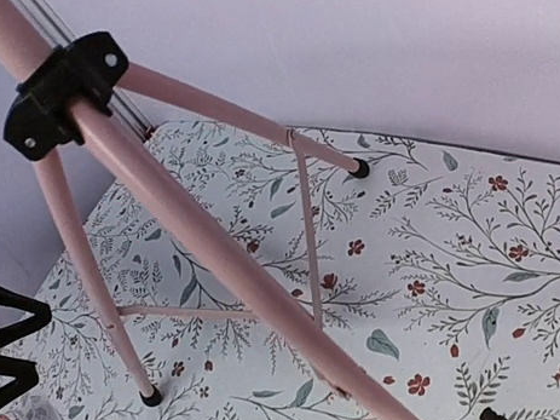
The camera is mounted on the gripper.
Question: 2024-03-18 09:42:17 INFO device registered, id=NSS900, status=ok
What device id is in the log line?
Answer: The device id in the log line is NSS900.

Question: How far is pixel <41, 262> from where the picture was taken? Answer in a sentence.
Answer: Its depth is about 69.1 cm.

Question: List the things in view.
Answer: Pink tubular stand, floral-patterned surface, pale wall, black gripper fingers

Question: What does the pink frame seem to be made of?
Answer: It seems to be made of painted metal tubing.

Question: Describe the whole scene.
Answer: A pink tubular stand with a black joint and black-tipped legs rests on a white surface patterned with leaves, branches and red flowers. A plain pale wall is behind it, and black gripper fingers show at the left edge.

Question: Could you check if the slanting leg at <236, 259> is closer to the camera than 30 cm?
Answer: yes

